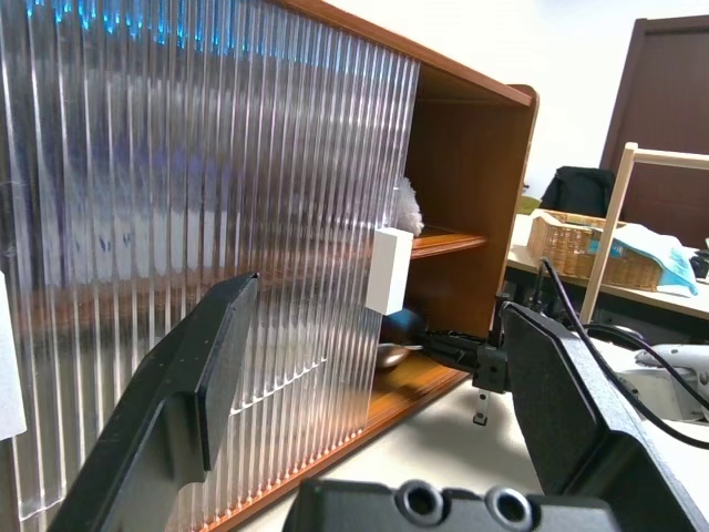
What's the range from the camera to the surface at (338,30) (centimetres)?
24

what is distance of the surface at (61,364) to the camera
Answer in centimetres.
17

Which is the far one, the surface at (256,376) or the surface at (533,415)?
surface at (256,376)

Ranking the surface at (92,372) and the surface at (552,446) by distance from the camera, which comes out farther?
surface at (92,372)

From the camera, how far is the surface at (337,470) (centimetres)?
36

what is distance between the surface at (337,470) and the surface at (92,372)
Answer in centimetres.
23

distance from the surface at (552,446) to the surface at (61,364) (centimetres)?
18

